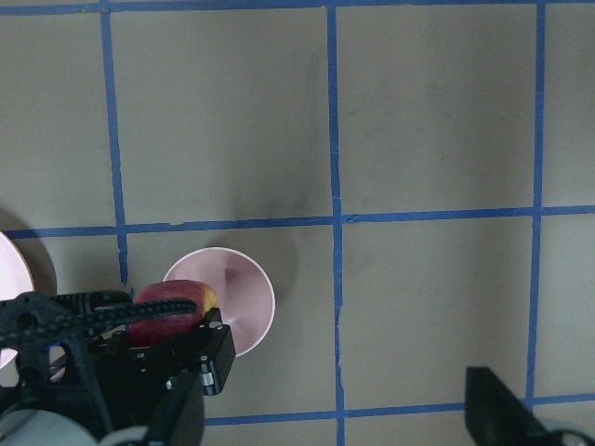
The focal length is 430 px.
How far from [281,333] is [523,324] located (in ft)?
0.961

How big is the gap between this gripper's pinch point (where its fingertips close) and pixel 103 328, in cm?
16.2

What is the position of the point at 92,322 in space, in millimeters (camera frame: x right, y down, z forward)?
(-120, 57, 251)

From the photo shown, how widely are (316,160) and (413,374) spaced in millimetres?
283

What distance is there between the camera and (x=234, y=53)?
464 mm

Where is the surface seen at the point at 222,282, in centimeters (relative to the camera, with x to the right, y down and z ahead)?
(-8.7, 6.6, 49.3)

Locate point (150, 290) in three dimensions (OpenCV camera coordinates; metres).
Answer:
(-0.125, 0.056, 0.364)

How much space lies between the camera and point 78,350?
24.1 centimetres

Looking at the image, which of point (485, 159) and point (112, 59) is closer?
point (112, 59)

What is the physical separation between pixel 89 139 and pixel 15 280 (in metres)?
0.175

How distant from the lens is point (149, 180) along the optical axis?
1.564ft

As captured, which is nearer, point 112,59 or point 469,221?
point 112,59

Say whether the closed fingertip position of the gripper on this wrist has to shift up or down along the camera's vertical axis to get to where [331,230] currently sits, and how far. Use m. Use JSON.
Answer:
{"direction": "up", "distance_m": 0.050}

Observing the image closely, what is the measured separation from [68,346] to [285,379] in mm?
317

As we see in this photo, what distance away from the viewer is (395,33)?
470 millimetres

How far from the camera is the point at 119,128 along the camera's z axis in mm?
468

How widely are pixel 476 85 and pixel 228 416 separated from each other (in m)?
0.480

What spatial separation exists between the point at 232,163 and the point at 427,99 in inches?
8.95

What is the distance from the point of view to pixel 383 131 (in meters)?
0.483

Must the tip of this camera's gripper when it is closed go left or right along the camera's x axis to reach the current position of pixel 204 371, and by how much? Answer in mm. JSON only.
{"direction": "left", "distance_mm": 75}

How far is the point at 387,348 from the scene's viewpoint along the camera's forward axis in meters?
0.515

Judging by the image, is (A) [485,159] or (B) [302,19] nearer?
(B) [302,19]

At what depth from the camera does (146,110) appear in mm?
467

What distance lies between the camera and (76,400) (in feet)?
0.783

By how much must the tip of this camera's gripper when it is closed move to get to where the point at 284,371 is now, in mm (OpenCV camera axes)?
(-30, 117, 353)
